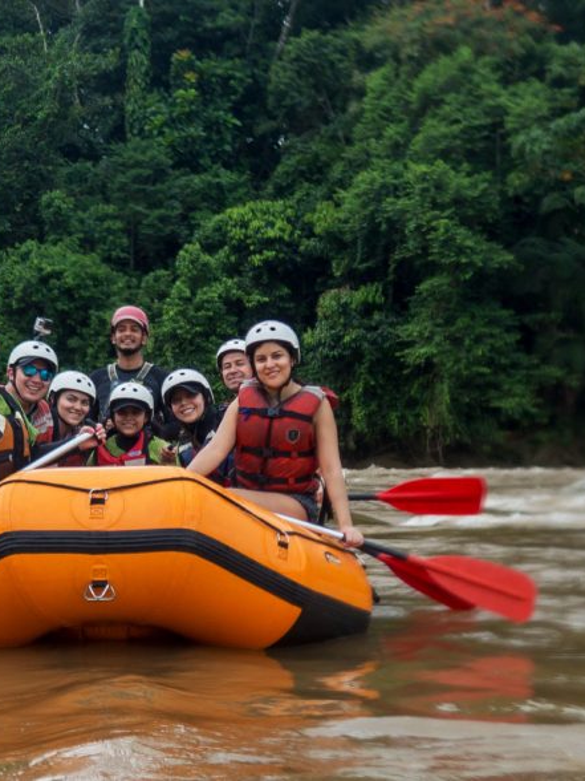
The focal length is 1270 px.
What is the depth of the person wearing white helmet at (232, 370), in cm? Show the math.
Endpoints: (227, 340), (238, 391)
Real size ~ 24.9 cm
Size in the image = sqrt((238 - 227)**2 + (391 - 340)**2) = 52 px
Distance = focal length * real size / size in the image = 1270 * 24.9 / 52 = 608.1 cm
